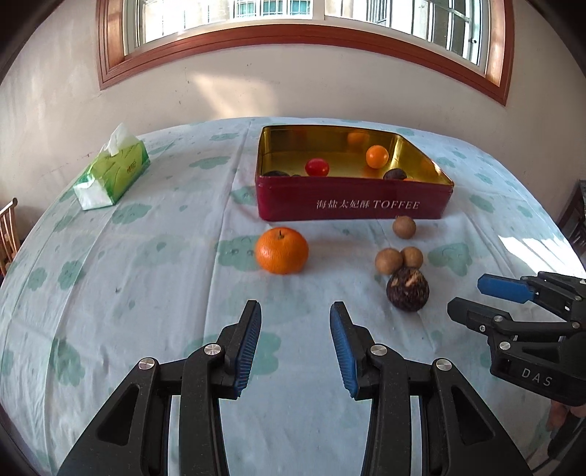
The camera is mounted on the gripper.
Measured from the camera, the point at <110, 258> is 191 mm away.
Checking the point at <206, 88> against the point at <436, 130>, the one with less depth is the point at <206, 88>.
The depth of the point at <130, 280> is 174 mm.
The point at <310, 62> has a depth from the camera of 483 mm.
The distance from the camera to the point at <349, 250> is 206 mm.
Seen from the camera, the point at <164, 148> lies at a depth of 399 mm.
